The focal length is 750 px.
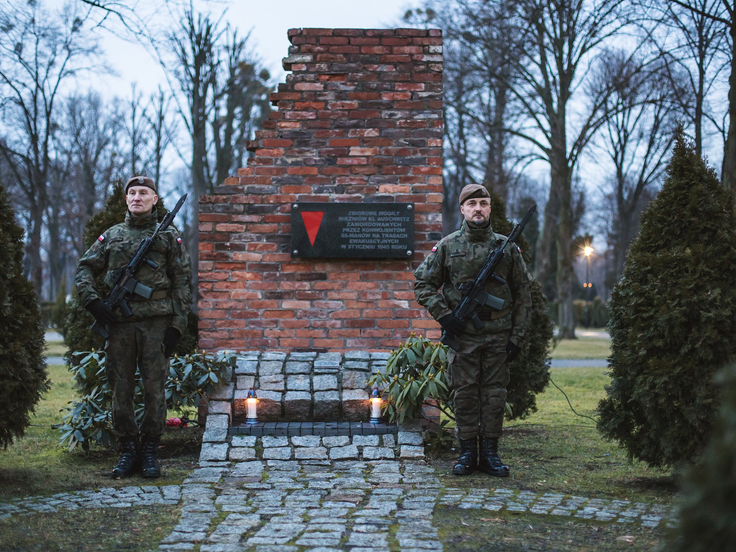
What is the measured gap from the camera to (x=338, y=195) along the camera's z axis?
6.91m

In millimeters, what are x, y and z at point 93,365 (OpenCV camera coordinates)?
(-2240, 733, 6086)

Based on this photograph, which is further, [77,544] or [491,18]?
[491,18]

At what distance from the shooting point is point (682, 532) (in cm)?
166

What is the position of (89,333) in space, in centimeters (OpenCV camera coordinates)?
(-247, 51, 661)

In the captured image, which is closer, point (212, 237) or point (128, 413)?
point (128, 413)

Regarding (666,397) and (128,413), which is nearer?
(666,397)

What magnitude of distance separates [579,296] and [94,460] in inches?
2219

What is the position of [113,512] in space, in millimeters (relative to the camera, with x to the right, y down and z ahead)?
(-1419, 1316, 4157)

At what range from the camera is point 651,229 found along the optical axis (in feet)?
15.7

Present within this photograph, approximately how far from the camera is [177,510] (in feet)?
13.8

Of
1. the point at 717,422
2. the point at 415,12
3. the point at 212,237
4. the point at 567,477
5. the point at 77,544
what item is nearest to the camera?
the point at 77,544

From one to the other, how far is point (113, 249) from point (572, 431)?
459 cm

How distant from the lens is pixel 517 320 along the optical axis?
5311mm

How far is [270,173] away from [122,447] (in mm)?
2842

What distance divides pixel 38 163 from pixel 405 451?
57.2 feet

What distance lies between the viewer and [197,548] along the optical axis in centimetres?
341

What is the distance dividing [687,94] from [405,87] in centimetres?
1198

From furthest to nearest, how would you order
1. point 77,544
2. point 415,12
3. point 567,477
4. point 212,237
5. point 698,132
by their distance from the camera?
point 415,12, point 698,132, point 212,237, point 567,477, point 77,544

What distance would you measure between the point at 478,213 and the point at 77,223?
31563 millimetres

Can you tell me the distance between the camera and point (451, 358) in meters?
5.35

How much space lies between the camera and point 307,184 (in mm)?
6925

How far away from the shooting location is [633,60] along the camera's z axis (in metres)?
17.4
